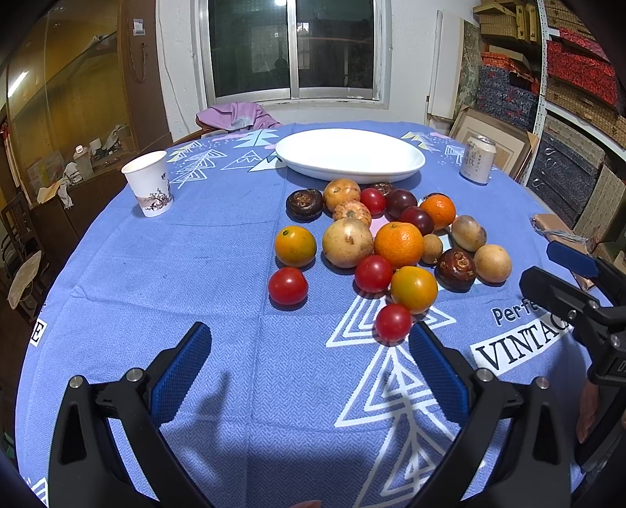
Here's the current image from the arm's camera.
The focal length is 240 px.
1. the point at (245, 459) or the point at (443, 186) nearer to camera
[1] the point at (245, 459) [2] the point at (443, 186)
[1] the point at (245, 459)
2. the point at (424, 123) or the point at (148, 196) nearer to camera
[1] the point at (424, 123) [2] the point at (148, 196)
[2] the point at (148, 196)
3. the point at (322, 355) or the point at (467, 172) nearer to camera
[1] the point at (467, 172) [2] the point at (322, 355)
[2] the point at (322, 355)
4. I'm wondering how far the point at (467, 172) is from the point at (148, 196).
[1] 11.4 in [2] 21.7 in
[2] 21.7 in
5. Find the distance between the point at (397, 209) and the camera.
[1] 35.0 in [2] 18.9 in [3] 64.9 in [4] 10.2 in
[4] 10.2 in
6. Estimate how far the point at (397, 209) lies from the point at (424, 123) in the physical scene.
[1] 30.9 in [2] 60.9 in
[2] 60.9 in
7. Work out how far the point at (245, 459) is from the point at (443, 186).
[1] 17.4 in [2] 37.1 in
[1] 17.4 in
